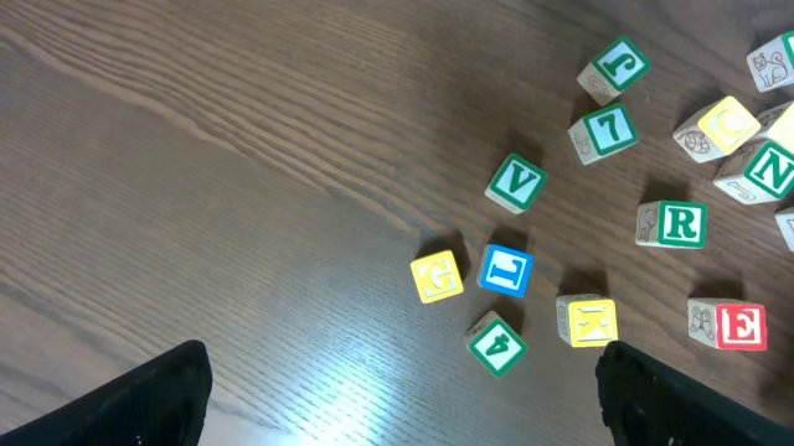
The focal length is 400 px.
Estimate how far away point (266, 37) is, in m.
0.328
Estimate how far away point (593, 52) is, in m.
0.303
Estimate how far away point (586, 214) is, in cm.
29.8
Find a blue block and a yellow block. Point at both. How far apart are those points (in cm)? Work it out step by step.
Blue block: pixel (505, 265), depth ≈ 27.2 cm
Yellow block: pixel (434, 268), depth ≈ 27.6 cm
Difference in the image plane ≈ 4.7 cm
Depth difference = 27.6 − 27.2 = 0.4 cm
Total distance = √(difference in the image plane² + depth difference²) = √(4.7² + 0.4²) = 4.7 cm
